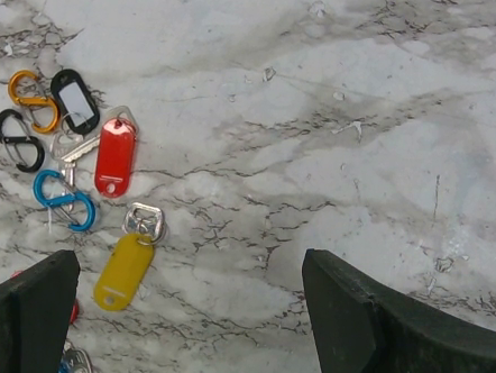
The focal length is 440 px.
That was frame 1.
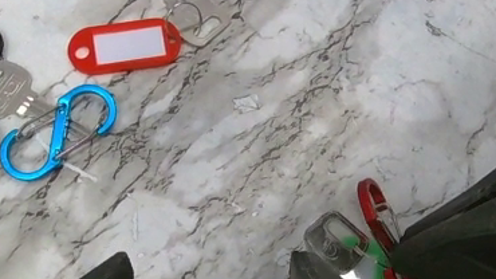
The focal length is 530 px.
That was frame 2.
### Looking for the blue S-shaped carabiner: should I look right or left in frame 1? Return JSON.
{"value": "left"}

